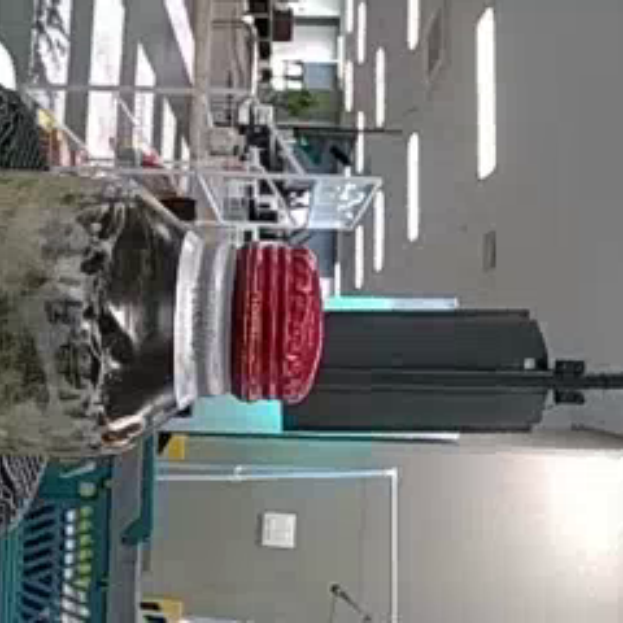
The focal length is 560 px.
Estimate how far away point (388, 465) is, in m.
2.194
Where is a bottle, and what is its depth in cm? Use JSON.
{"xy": [22, 317], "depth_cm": 11.7}
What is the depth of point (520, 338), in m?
1.525
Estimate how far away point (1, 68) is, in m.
0.733
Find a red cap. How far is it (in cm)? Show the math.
Position in the image: (279, 289)
Opposite edges: (275, 397), (282, 244)
Apparent size = √((282 − 275)² + (397 − 244)²) = 153 px
Physical size ≈ 3.9 cm
Distance = focal length × physical size ÷ apparent size = 560 × 3.9 ÷ 153 = 14.3 cm
